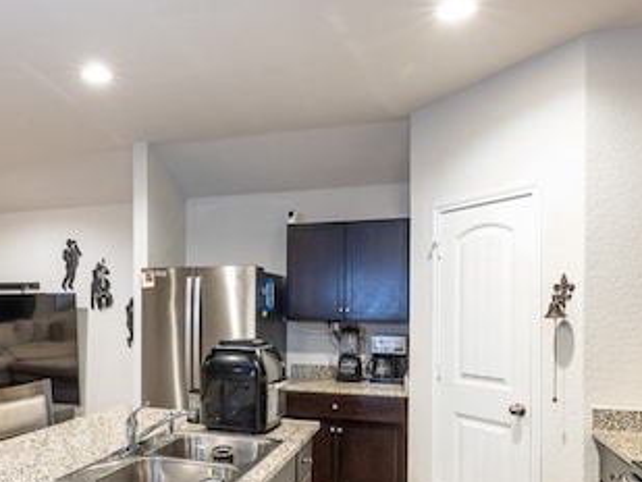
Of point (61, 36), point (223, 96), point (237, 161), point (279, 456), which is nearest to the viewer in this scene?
point (279, 456)

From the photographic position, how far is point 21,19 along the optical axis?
7.94ft

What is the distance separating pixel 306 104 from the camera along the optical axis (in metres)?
3.69

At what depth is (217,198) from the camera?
16.5ft

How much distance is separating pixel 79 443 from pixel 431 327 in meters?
2.25

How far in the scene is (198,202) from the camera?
504cm

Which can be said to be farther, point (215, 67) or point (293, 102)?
point (293, 102)

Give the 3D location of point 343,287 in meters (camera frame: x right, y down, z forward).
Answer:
(0.15, 0.38, 4.35)

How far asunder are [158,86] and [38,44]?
0.72m

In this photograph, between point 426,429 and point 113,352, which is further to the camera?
point 113,352

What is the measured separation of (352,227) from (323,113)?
36.9 inches

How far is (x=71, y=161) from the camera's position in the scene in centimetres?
462

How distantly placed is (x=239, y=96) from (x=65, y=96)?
1.05 metres

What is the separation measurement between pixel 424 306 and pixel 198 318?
1.59 metres

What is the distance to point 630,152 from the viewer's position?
9.32 feet

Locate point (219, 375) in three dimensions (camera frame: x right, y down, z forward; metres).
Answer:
(-0.45, 0.58, 2.30)

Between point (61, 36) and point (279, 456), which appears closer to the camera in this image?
point (279, 456)

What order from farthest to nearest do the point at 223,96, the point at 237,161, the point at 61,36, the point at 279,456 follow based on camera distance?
the point at 237,161, the point at 223,96, the point at 61,36, the point at 279,456

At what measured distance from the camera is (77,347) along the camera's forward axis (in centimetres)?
499

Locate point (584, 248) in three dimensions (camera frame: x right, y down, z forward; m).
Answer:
(1.17, 0.06, 2.80)

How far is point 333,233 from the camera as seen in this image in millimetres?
4423

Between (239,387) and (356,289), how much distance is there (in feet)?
7.06

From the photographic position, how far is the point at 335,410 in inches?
153
